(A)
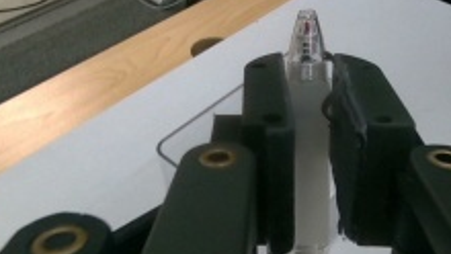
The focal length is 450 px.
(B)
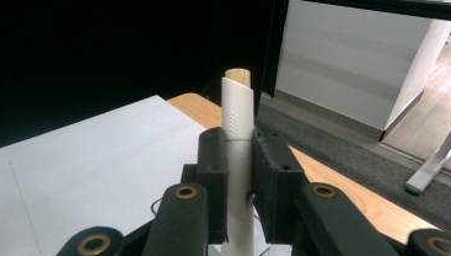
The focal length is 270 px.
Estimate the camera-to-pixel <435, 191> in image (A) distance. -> 6.7cm.
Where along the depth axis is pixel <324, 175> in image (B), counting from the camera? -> 43.1cm.
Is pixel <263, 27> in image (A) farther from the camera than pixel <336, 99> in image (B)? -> No.
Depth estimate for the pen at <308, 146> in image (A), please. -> 9.9cm.
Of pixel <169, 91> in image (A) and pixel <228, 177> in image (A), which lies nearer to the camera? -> Pixel <228, 177> in image (A).
